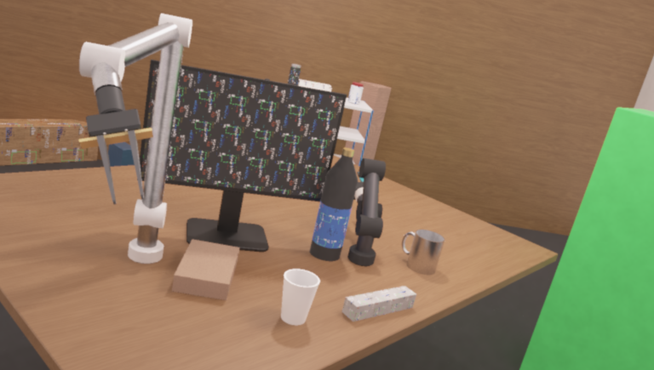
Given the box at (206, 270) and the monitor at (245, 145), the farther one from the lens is the monitor.
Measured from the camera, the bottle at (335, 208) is 1.47 m away.
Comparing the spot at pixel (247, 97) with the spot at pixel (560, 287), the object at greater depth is the spot at pixel (560, 287).
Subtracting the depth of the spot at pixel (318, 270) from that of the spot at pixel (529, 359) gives 1.15 m.
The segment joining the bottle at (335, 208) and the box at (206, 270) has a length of 0.39 m.
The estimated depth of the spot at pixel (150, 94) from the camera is 1.36 m.
